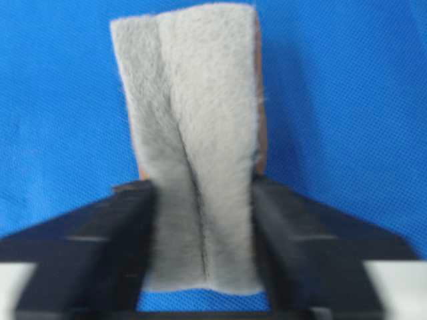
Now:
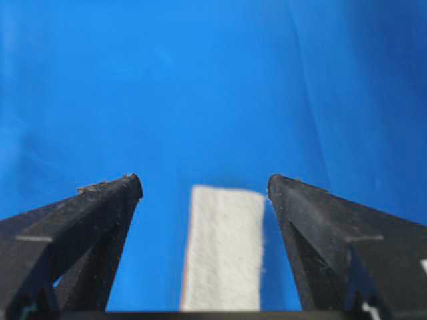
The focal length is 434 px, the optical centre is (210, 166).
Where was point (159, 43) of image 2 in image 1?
out of view
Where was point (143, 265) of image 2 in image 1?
[56, 171]
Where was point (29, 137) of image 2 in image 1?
out of view
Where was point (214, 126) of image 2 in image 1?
out of view
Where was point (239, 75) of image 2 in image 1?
out of view
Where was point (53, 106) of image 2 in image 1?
out of view
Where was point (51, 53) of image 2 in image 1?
out of view
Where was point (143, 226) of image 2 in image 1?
[44, 103]
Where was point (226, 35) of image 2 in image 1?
out of view
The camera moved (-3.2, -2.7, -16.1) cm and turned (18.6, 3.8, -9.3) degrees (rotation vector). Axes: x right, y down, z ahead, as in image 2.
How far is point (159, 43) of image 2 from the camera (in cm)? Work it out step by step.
Same point in image 1: out of view, so can't triangulate
Depth ≈ 43.2 cm
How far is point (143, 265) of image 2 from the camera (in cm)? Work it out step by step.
Same point in image 1: (56, 171)
Lens distortion: small
With the camera's turn undone = (56, 171) rotated by (-18.6, -3.8, 9.3) degrees = (3, 289)
Parallax in x = 3 - 143 = -140 px
Pixels from centre = 3 - 210 = -207 px
Depth = (focal length × move right - pixels from centre × move ahead) / parallax = (434 × (-3.2) - (-207) × (-16.1)) / (-140) = (-1388.8 - 3332.7) / (-140) = -4721.5 / (-140) = 33.7 cm
